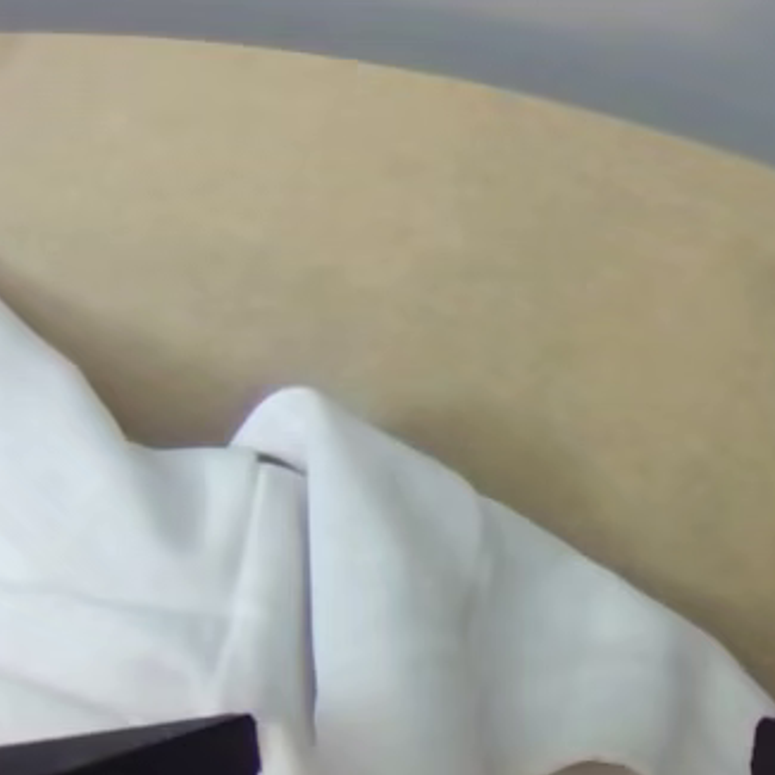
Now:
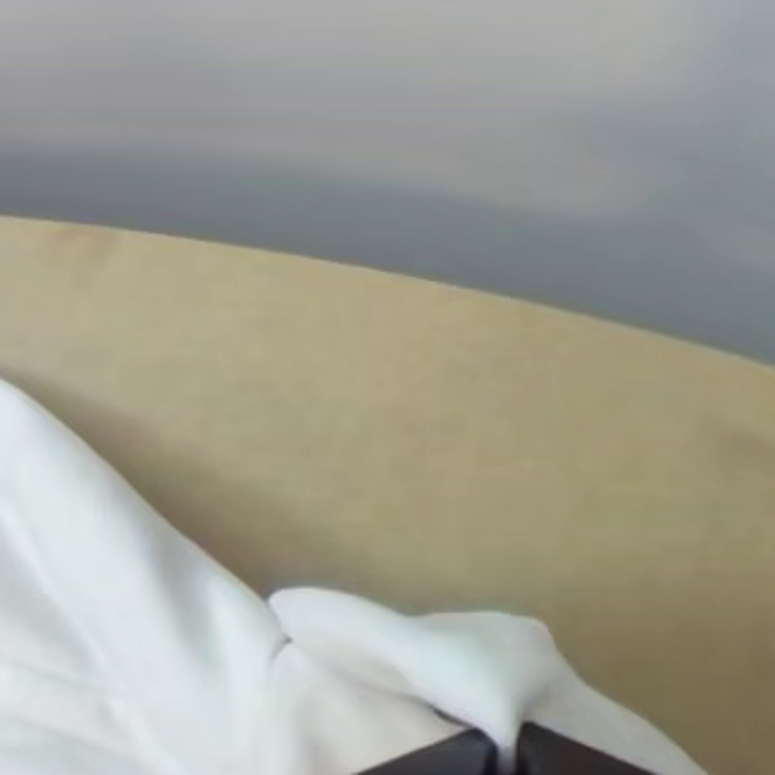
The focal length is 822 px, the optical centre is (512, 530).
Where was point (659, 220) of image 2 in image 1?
[687, 38]
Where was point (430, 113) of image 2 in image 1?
out of view
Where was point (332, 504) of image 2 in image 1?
[222, 335]
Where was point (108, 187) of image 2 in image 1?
[60, 16]
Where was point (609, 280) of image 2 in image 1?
[624, 111]
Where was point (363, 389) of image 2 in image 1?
[281, 191]
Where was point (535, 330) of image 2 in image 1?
[515, 123]
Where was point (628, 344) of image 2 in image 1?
[639, 147]
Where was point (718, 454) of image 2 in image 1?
[756, 293]
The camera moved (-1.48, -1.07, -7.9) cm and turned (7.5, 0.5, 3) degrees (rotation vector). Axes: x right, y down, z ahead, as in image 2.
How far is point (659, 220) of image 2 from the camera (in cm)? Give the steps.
In image 1: (687, 38)
Lens distortion: too large to triangulate
Depth ≈ 40.3 cm
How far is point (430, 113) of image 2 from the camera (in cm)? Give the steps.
In image 1: out of view, so can't triangulate
Depth ≈ 37.9 cm
